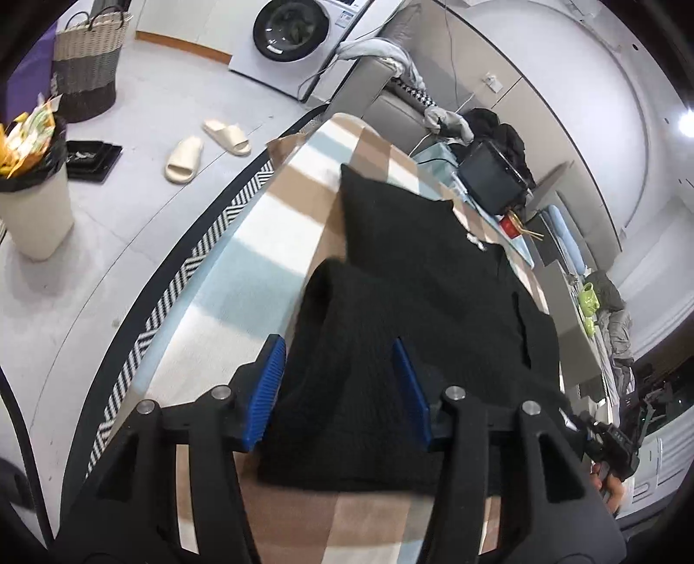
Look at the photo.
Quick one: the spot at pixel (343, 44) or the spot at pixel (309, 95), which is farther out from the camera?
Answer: the spot at pixel (309, 95)
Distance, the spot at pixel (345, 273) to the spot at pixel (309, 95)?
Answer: 183.8 centimeters
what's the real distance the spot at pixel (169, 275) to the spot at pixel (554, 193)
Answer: 343.4 centimeters
